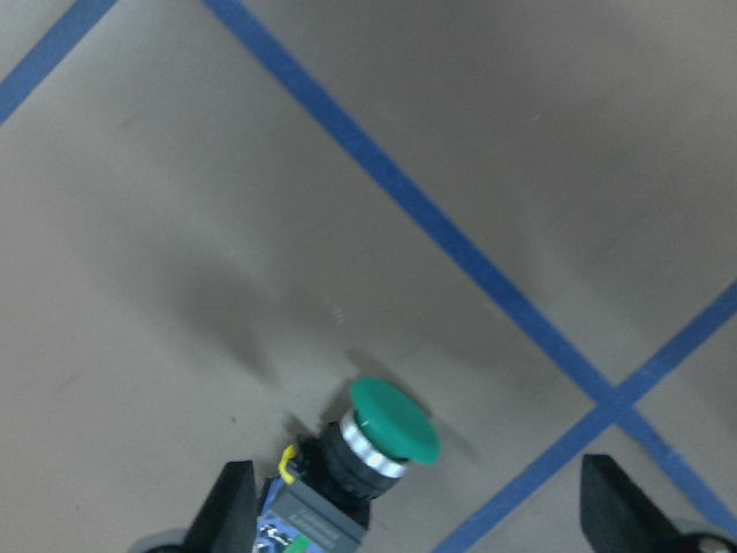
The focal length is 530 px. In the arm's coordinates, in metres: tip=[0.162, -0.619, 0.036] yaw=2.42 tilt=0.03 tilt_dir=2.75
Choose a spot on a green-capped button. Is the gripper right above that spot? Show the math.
Green-capped button: pixel (389, 419)
Where the gripper would land: (407, 440)
Gap right in the image ~ -0.006 m
Gap up in the image ~ 0.005 m
Image right, in the arm's axes = (cos(yaw), sin(yaw)) = (cos(2.42), sin(2.42)) = (-0.751, 0.661)
Image up, in the arm's axes = (-sin(yaw), cos(yaw)) = (-0.661, -0.751)
Move = gap right * image right + gap up * image up = -0.006 * (-0.751, 0.661) + 0.005 * (-0.661, -0.751) = (0.001, -0.008) m
Goal = tip + move = (0.162, -0.619) + (0.001, -0.008) = (0.163, -0.627) m
Length of the move = sqrt(0.001**2 + (-0.008)**2) = 0.008 m
Lined up (within 0.02 m)? 0.008 < 0.02, so yes
